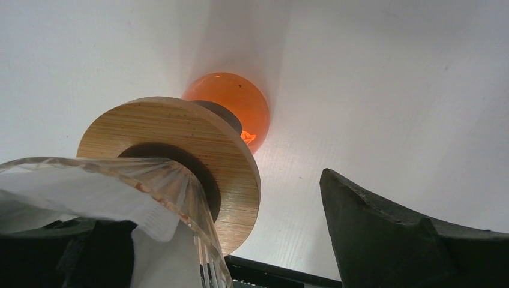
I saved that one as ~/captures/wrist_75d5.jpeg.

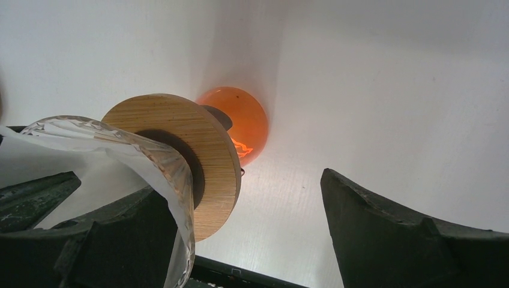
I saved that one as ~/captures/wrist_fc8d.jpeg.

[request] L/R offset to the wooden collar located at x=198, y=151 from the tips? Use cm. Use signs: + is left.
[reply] 3.1
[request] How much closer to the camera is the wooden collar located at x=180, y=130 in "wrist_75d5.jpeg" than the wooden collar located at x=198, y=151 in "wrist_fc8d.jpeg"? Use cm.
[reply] 2.8
